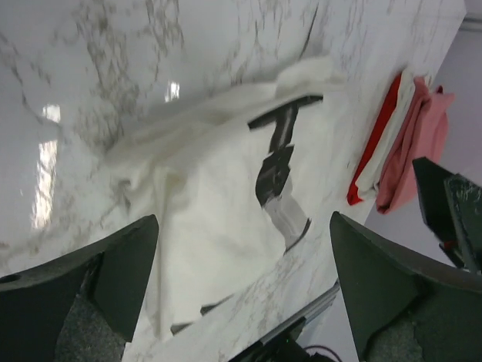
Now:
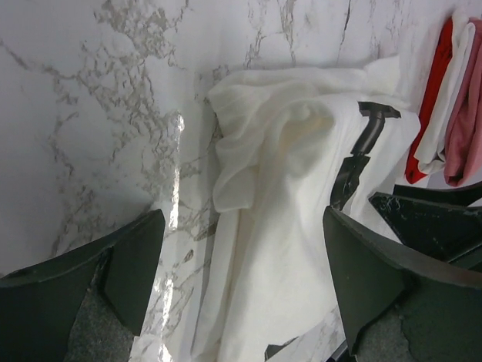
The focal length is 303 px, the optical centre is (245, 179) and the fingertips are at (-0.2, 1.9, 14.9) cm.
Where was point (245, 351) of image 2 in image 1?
[179, 312]
